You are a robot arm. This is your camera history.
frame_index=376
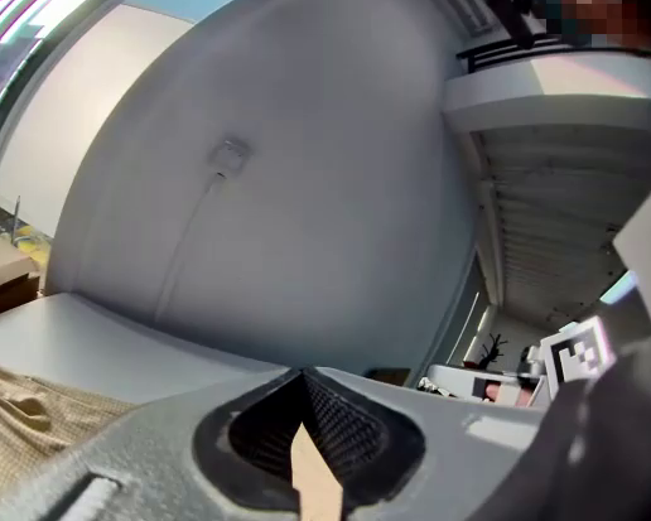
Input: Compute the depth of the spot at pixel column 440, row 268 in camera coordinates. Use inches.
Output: ~50.0in.
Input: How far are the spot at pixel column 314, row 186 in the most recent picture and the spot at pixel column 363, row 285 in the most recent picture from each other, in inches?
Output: ~18.2in.
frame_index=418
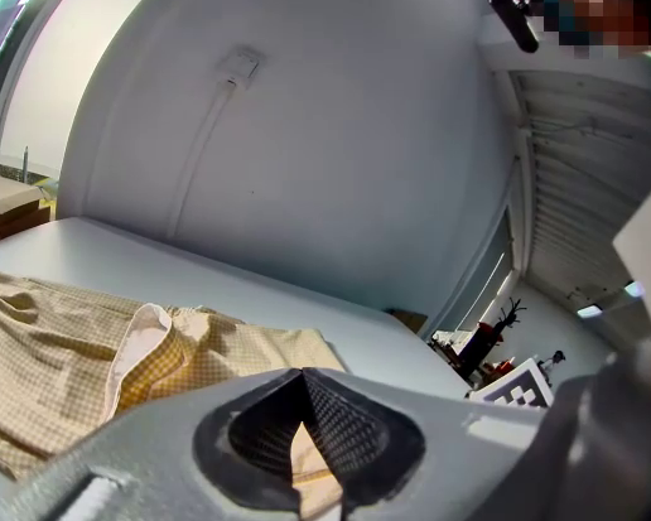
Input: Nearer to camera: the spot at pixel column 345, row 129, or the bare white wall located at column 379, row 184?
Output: The spot at pixel column 345, row 129.
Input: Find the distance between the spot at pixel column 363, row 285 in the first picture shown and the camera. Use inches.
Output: ~32.6in.
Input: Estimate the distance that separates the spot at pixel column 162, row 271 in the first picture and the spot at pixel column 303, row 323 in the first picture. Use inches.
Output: ~19.6in.
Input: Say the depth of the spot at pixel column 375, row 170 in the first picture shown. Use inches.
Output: ~30.2in.
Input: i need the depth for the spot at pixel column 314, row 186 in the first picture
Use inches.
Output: ~24.7in.
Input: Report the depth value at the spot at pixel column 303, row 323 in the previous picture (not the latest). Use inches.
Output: ~26.6in.
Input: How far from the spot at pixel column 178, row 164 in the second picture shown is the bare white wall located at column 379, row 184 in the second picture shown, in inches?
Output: ~25.6in.
